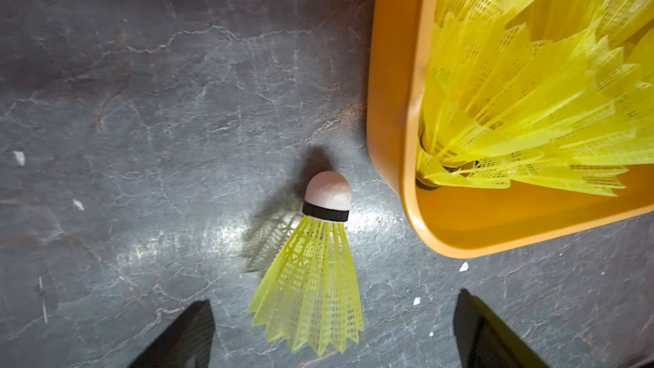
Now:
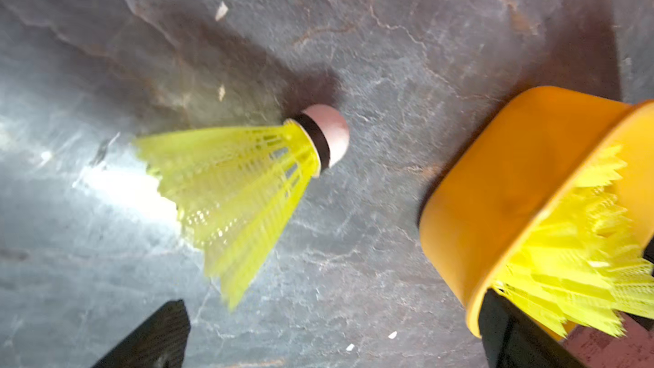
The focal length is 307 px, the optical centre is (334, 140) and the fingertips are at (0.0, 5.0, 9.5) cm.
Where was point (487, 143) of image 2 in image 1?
[377, 48]
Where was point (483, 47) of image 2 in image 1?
out of view
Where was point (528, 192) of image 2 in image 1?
[401, 83]
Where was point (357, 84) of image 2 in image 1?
[184, 111]
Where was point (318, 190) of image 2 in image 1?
[238, 209]
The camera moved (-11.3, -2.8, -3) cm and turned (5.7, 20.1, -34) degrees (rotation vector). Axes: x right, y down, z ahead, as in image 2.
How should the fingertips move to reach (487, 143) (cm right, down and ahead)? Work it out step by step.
Same point in image 1: (377, 48)
Lens distortion: small
Corrected for the turn = (377, 48) rotated by (-5.7, -20.1, 34) degrees = (309, 87)
Shift in x = 309 - 487 = -178 px
Pixels from centre = 309 - 334 = -25 px
Depth = (focal length * move right - pixels from centre * move ahead) / shift = (307 * (-11.3) - (-25) * (-3)) / (-178) = (-3469.1 - 75) / (-178) = -3544.1 / (-178) = 19.9 cm
Right of the camera = (x - centre x) * depth / focal length = (487 - 334) * 19.9 / 307 = 9.9 cm
Down from the camera = (y - centre y) * depth / focal length = (143 - 140) * 19.9 / 307 = 0.2 cm
From the fingertips = (right, down, depth) - fingertips = (9.9, 0.2, 19.9) - (0.0, 5.0, 9.5) = (9.9, -4.8, 10.4) cm
Between the fingers? no
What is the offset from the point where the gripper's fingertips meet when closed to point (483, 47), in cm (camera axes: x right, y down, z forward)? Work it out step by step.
Same point in image 1: out of view, so can't triangulate
Depth ≈ 17.9 cm
Right of the camera ≈ 8.7 cm
Down from the camera ≈ -5.0 cm
From the fingertips = (right, down, depth) - fingertips = (8.7, -5.0, 17.9) - (0.0, 5.0, 9.5) = (8.7, -10.0, 8.4) cm
Between the fingers? no
